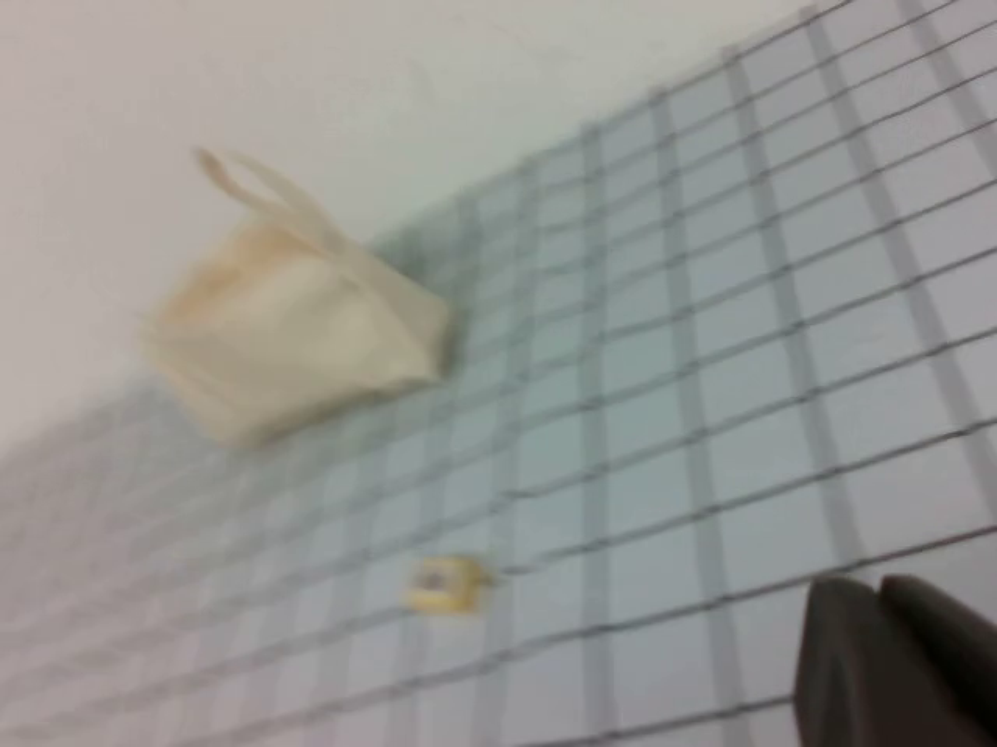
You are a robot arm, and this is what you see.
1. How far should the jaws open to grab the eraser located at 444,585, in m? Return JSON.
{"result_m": 0.027}
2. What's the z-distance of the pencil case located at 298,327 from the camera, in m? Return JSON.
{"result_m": 0.554}
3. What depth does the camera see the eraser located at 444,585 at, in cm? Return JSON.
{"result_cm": 43.3}
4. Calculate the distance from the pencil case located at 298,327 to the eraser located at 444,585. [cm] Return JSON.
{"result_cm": 19.8}
